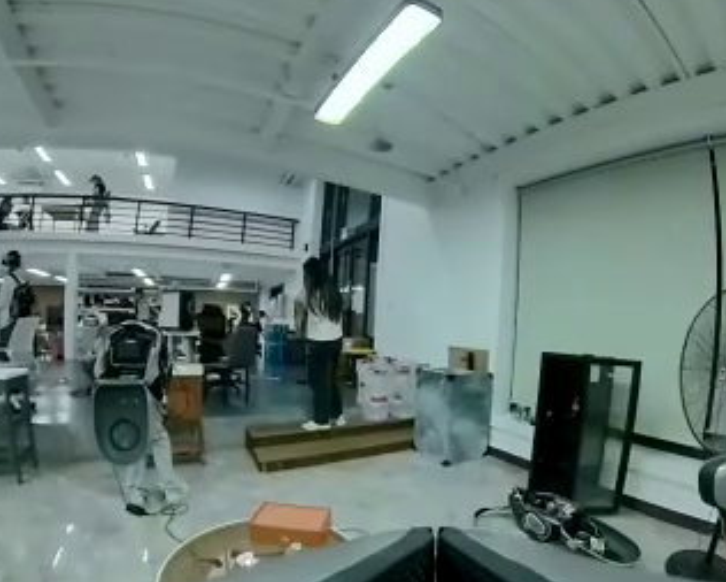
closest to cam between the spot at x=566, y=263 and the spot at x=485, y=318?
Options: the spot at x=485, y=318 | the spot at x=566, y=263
the spot at x=566, y=263
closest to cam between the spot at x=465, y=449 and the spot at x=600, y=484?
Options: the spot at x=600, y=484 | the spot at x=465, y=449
the spot at x=600, y=484
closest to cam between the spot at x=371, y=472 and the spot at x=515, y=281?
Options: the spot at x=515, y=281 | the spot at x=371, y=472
the spot at x=371, y=472
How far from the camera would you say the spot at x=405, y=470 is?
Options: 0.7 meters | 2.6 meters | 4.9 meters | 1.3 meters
2.6 meters
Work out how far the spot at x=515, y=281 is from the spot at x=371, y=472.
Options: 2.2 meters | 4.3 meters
2.2 meters
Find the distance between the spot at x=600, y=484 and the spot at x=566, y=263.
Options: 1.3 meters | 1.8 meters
1.8 meters
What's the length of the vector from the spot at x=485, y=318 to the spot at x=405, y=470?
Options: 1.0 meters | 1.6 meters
1.6 meters
